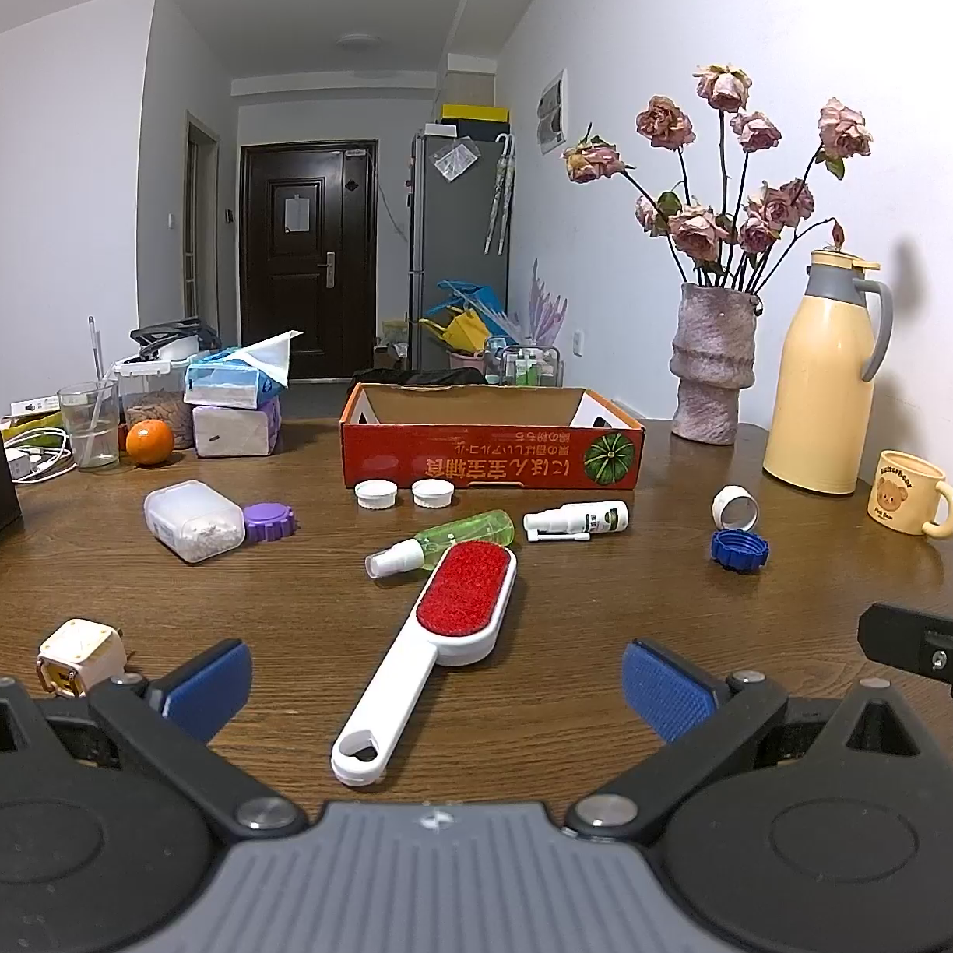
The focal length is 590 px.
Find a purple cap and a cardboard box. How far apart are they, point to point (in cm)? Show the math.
Purple cap: at (270, 519), depth ≈ 49.7 cm
Cardboard box: at (469, 435), depth ≈ 59.3 cm
Gap in the image plane ≈ 19.7 cm
Depth gap = 59.3 - 49.7 = 9.6 cm
Straight-line distance = sqrt(gap in the image plane^2 + depth gap^2) = sqrt(19.7^2 + 9.6^2) = 21.9 cm
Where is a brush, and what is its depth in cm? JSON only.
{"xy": [451, 625], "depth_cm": 33.7}
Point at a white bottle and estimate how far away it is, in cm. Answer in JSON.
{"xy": [599, 516], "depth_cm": 50.7}
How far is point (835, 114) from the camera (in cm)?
47.9
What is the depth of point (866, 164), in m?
0.63
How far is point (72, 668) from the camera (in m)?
0.27
